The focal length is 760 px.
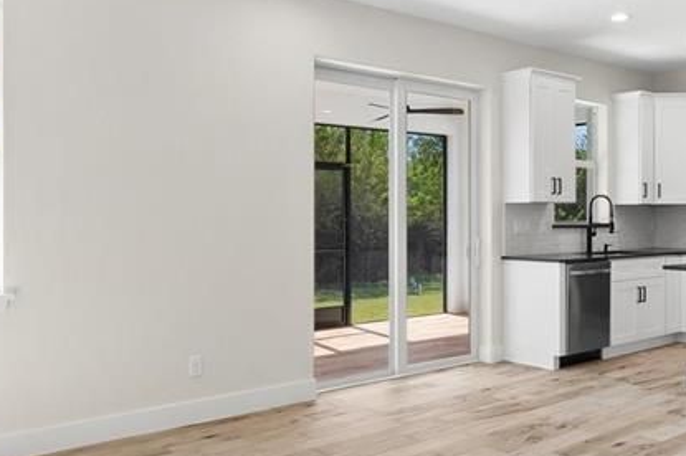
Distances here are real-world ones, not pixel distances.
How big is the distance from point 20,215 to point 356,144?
96.4 inches

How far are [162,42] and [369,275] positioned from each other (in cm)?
230

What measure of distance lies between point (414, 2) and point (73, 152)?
2.62 m

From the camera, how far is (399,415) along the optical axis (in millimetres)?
4876

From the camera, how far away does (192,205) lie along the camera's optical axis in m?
4.80

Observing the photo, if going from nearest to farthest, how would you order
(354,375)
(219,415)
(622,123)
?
(219,415), (354,375), (622,123)

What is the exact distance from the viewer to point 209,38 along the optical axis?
4.86 m

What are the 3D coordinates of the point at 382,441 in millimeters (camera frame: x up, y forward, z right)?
(-1210, 4325, 247)

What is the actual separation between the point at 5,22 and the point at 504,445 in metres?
3.50

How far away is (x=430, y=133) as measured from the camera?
20.5ft

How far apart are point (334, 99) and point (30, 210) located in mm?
2291

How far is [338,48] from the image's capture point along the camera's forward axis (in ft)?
18.0

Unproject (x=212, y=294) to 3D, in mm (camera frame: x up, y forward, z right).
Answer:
(-416, 4903, -792)

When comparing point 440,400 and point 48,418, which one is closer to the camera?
point 48,418

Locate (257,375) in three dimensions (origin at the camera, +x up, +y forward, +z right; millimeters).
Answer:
(-968, 5102, -535)

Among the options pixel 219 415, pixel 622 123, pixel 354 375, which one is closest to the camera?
pixel 219 415

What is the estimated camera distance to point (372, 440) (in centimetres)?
436

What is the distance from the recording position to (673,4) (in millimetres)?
5327

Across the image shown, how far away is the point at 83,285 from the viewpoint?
14.5 feet

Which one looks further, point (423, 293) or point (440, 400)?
point (423, 293)

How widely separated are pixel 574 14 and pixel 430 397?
3111 millimetres

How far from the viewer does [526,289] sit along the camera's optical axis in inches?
250

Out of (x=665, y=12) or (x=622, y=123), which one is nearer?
(x=665, y=12)
